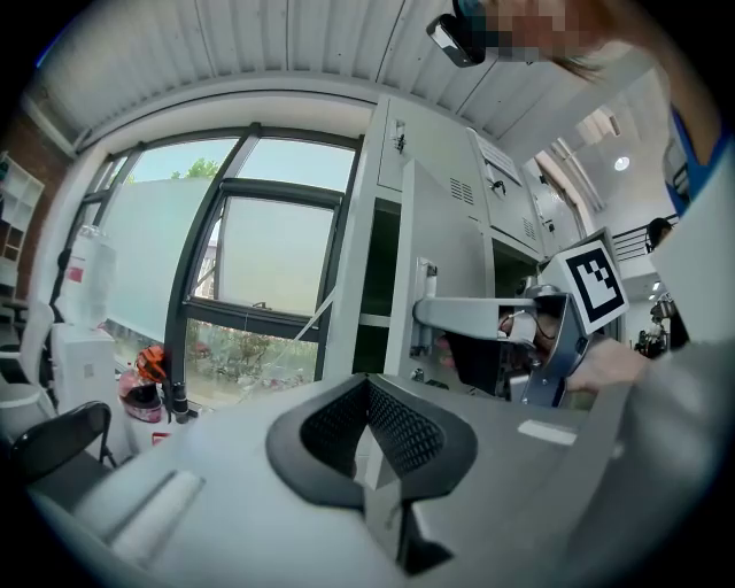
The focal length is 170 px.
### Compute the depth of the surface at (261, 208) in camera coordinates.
1.046 m

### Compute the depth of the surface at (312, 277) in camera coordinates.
1.082 m

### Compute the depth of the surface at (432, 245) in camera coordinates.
0.221 m

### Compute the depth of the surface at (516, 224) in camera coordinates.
0.402 m

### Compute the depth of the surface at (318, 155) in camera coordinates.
1.214 m

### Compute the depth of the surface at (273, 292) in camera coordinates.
1.036 m

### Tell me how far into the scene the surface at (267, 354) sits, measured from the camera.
0.984 m

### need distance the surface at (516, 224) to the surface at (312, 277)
1.050 m

